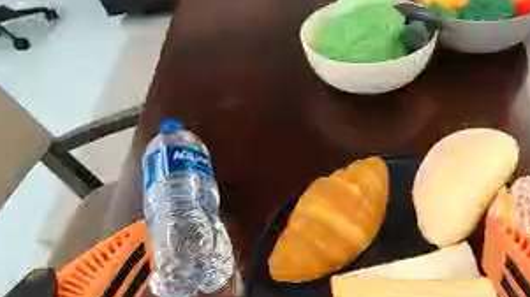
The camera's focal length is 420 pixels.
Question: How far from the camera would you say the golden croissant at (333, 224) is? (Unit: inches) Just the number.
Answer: 12.9

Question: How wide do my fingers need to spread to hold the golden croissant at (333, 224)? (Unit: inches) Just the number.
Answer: 2.5

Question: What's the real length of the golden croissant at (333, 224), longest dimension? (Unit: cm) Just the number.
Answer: 12.8

